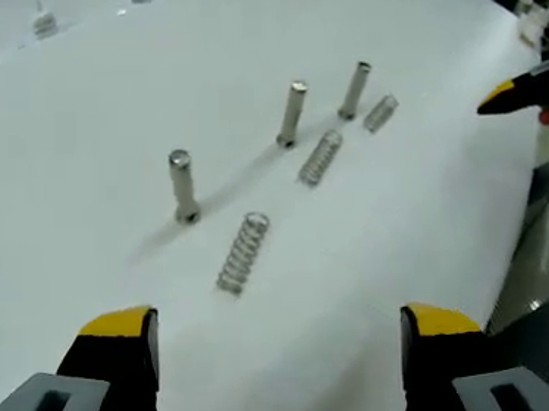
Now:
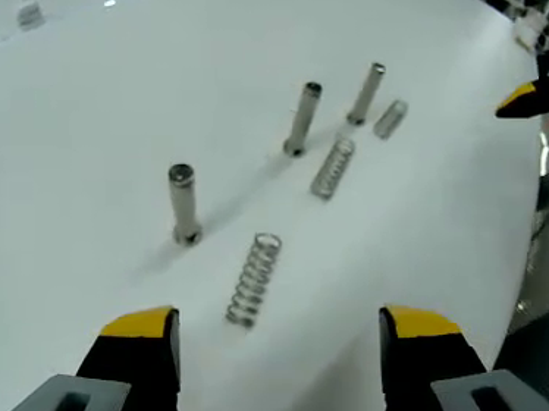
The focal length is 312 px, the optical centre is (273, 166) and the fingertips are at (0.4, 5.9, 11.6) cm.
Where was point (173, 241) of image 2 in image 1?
[175, 221]
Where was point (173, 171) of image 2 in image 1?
[173, 156]
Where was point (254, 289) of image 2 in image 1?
[243, 260]
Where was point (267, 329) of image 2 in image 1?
[255, 298]
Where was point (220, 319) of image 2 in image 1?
[212, 286]
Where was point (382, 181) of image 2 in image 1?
[368, 170]
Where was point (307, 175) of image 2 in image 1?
[296, 164]
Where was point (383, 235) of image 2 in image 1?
[368, 220]
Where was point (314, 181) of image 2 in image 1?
[302, 169]
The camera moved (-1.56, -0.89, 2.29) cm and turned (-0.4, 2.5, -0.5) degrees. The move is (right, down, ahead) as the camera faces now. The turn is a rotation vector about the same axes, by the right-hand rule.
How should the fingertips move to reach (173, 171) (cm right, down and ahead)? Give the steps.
Match in image 1: (173, 156)
Lens distortion: small
Without the rotation = (173, 156) rotated by (0.4, -2.5, 0.5) degrees = (158, 153)
Disparity in y = 153 - 171 = -18 px
Pixels from centre = 153 - 166 = -13 px
Depth = (focal length · move down - pixels from centre · move ahead) / disparity = (312 · (-0.89) - (-13) · 2.29) / (-18) = (-277.68 - (-29.77)) / (-18) = -247.91 / (-18) = 13.8 cm
Right of the camera ≈ -4.6 cm
Down from the camera ≈ 0.2 cm
Offset = (right, down, depth) - fingertips = (-4.6, 0.2, 13.8) - (0.4, 5.9, 11.6) = (-5.0, -5.7, 2.2) cm
Between the fingers? no
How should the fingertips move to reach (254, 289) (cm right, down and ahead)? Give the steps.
Match in image 1: (243, 260)
Lens distortion: too large to triangulate
Estimated depth ≈ 15.9 cm
Right of the camera ≈ -1.0 cm
Down from the camera ≈ 6.7 cm
Offset = (right, down, depth) - fingertips = (-1.0, 6.7, 15.9) - (0.4, 5.9, 11.6) = (-1.4, 0.8, 4.3) cm
Between the fingers? no
